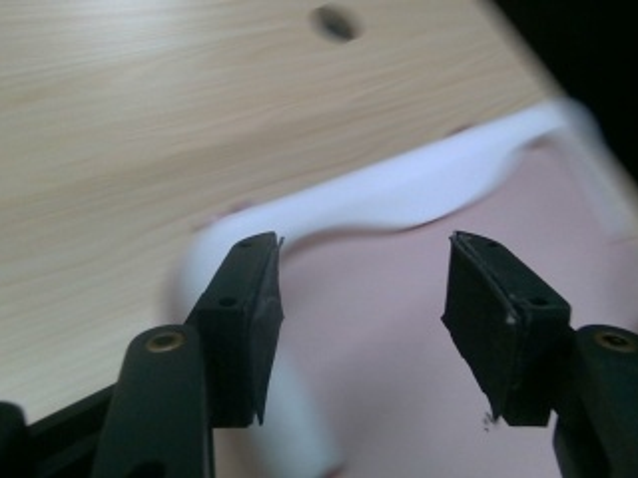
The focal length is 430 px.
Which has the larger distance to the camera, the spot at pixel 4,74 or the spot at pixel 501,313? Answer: the spot at pixel 4,74
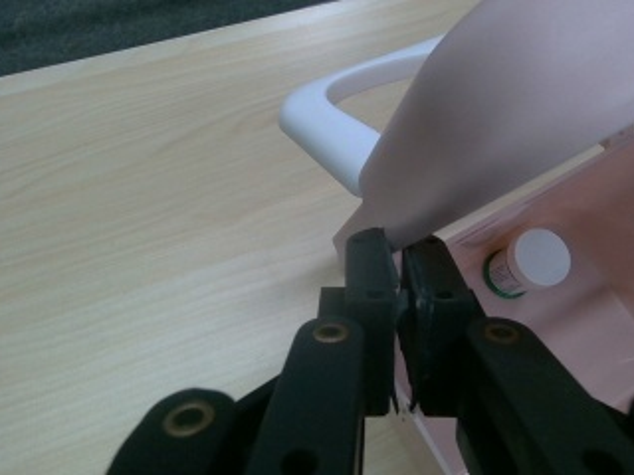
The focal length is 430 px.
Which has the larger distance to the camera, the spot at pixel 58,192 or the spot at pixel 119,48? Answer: the spot at pixel 119,48
